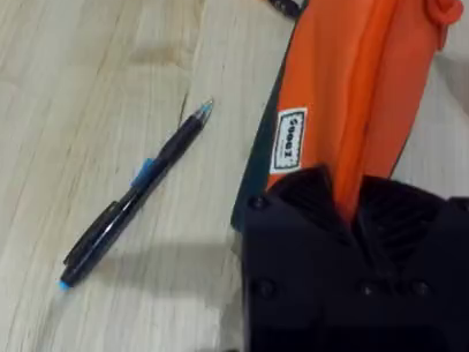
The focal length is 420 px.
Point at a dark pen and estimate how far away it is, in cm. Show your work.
Pixel: (138, 191)
Edge pixels: (61, 284), (210, 101)
Size in pixels = √((210 - 61)² + (284 - 101)²) = 236 px
Physical size ≈ 14.4 cm
Distance from the camera = focal length · physical size / size in pixels = 420 · 14.4 / 236 = 25.6 cm
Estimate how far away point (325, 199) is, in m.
0.167
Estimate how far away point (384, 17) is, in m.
0.196
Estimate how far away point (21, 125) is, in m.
0.287
